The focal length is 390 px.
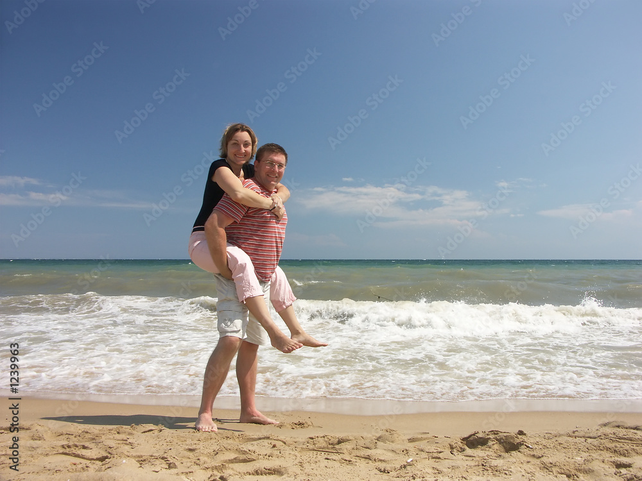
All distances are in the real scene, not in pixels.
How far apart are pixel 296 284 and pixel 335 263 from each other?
33207 mm

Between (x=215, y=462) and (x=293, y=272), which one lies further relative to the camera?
(x=293, y=272)

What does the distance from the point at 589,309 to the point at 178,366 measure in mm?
8644

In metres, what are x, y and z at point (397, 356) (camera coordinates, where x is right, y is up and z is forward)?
(1.00, -1.52, 5.14)

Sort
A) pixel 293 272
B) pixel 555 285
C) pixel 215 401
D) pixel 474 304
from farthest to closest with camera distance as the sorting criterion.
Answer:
pixel 293 272 > pixel 555 285 > pixel 474 304 > pixel 215 401

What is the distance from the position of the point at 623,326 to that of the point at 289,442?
7.80 metres

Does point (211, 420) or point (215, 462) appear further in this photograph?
point (211, 420)

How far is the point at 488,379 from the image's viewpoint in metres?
4.23

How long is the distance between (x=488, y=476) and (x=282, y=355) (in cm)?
349

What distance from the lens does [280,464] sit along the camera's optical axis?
6.97 feet

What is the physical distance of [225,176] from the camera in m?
2.46

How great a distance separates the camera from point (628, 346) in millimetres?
5707

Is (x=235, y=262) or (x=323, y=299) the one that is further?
(x=323, y=299)

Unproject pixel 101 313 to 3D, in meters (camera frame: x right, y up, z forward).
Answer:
(-4.82, -1.62, 8.69)

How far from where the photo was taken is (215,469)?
2039mm

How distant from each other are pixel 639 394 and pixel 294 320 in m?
3.49

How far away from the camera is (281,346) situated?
8.14ft

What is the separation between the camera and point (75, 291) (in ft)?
42.5

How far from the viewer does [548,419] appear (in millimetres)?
3227

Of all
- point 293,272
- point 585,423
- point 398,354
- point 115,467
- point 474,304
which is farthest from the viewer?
point 293,272

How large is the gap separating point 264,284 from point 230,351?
51 centimetres

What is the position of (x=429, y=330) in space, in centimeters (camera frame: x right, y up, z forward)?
(197, -163, 714)

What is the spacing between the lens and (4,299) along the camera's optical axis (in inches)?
438
